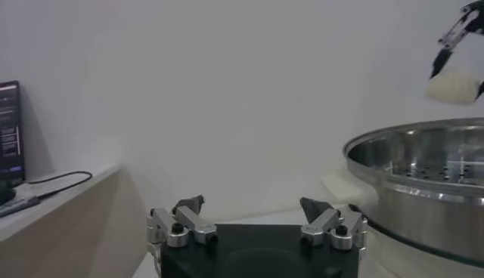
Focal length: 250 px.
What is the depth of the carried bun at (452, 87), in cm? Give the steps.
True span ≈ 5.3 cm
Opposite edges: (451, 104), (455, 69)
Span in pixels = sqrt((455 - 451)^2 + (104 - 69)^2) = 35 px
Distance = focal length * true span / span in pixels = 250 * 5.3 / 35 = 37.9 cm
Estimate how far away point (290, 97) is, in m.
0.614
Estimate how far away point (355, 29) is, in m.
0.580
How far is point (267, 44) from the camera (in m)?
0.600
